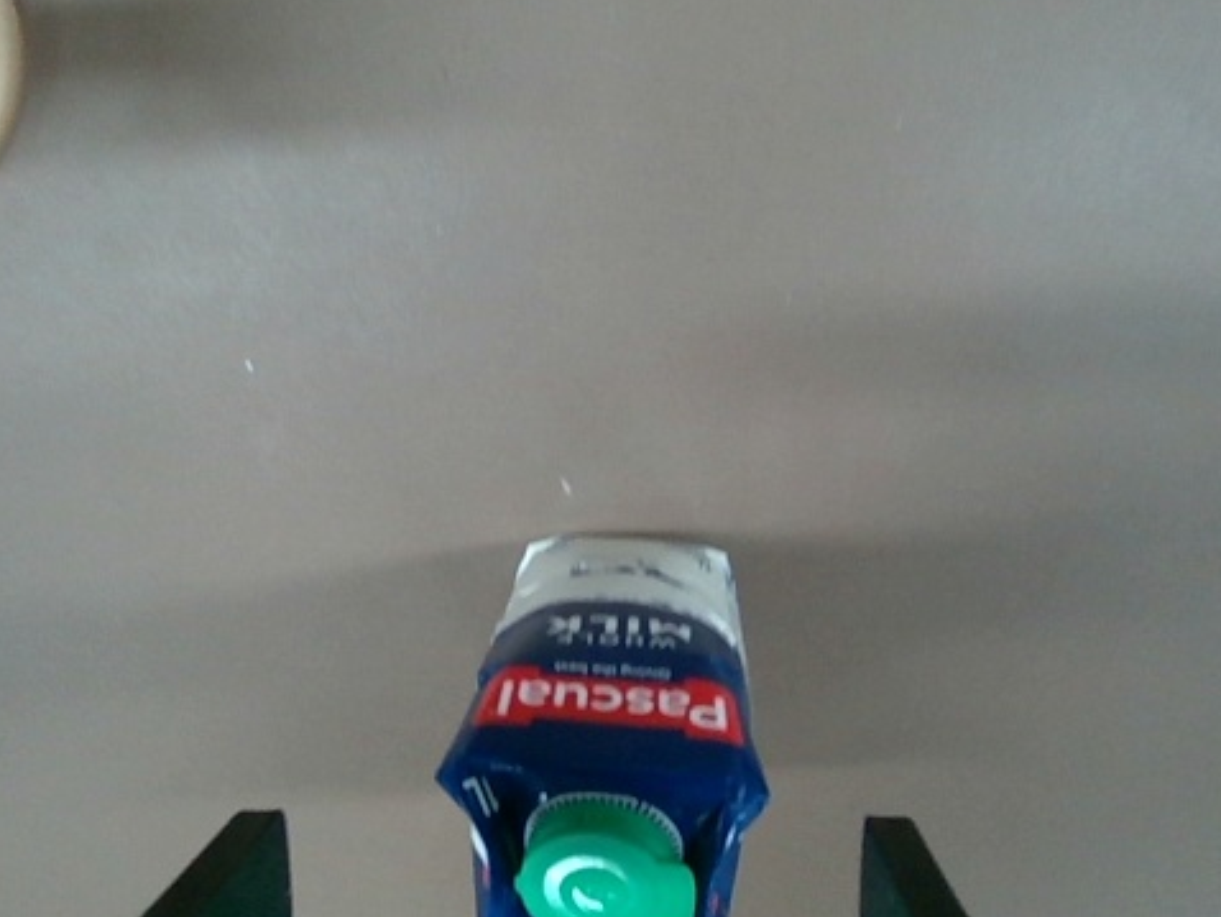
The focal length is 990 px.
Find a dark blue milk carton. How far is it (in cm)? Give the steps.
Pixel: (604, 772)
Endpoints: (471, 819), (754, 819)
Span in pixels = 754 - 471 = 283 px
True span ≈ 5.8 cm
Depth = focal length * true span / span in pixels = 990 * 5.8 / 283 = 20.3 cm
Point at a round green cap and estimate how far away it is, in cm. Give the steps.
Pixel: (604, 879)
Endpoints: (519, 874), (690, 874)
Span in pixels = 690 - 519 = 171 px
True span ≈ 3.3 cm
Depth = focal length * true span / span in pixels = 990 * 3.3 / 171 = 19.1 cm
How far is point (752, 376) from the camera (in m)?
0.364
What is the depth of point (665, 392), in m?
0.365
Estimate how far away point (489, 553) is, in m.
0.379
